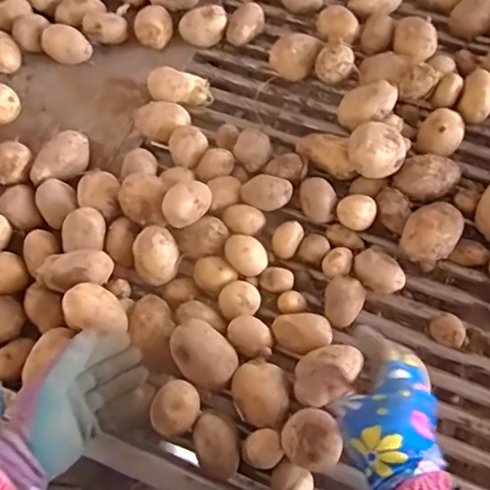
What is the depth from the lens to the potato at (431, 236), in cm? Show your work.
Edge pixels: (450, 203), (411, 261)
Real span across the view ≈ 8.2 cm
Apparent span = √((450 - 411)² + (261 - 203)²) = 70 px
Focal length ≈ 560 px
Distance from the camera = focal length · real span / apparent span = 560 · 8.2 / 70 = 65.6 cm
